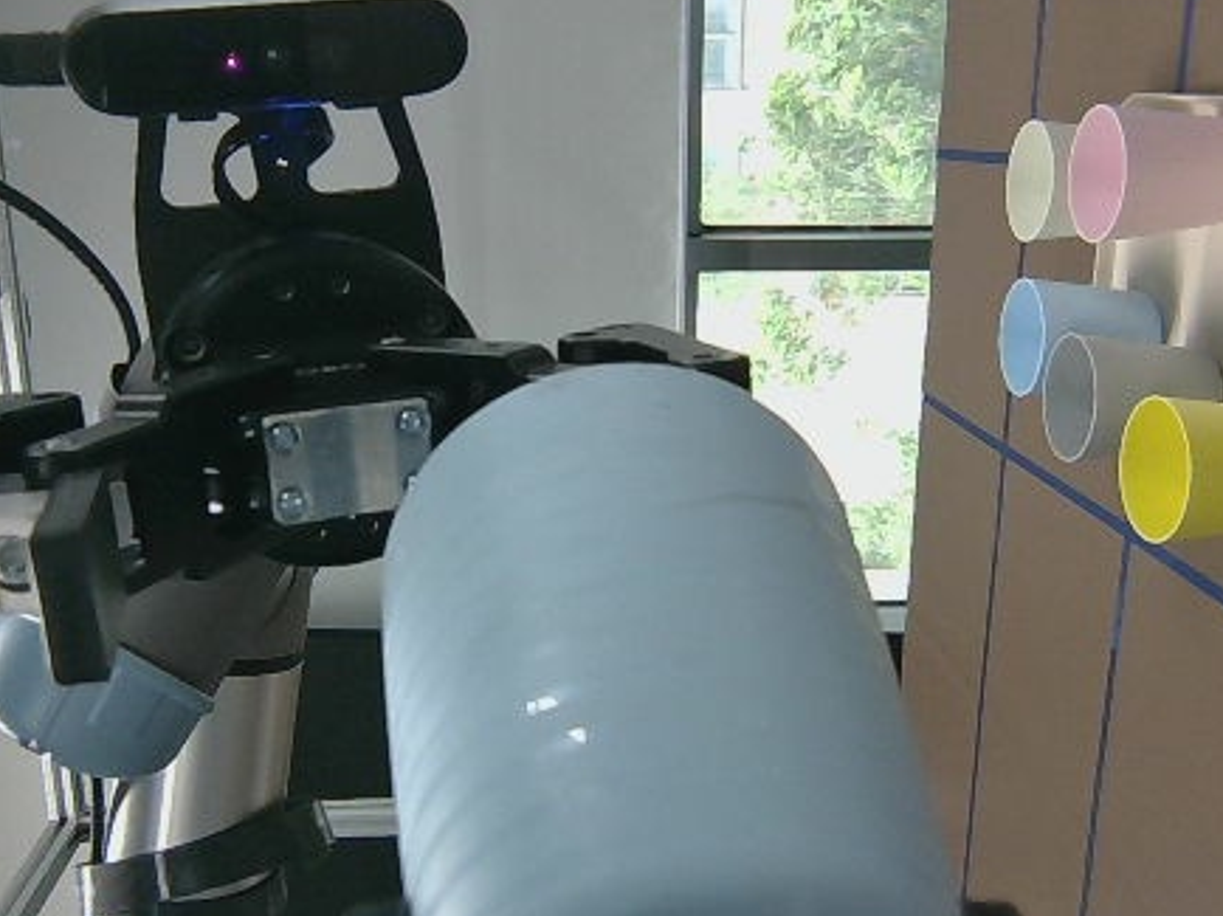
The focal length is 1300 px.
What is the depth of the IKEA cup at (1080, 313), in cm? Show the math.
Actual size ≈ 9.1 cm
Opposite edges: (999, 347), (1134, 291)
Apparent size = √((1134 − 999)² + (347 − 291)²) = 146 px
Distance from the camera = focal length × actual size / apparent size = 1300 × 9.1 / 146 = 81.0 cm
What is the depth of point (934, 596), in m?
1.335
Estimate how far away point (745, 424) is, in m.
0.171
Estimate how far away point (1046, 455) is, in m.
1.036
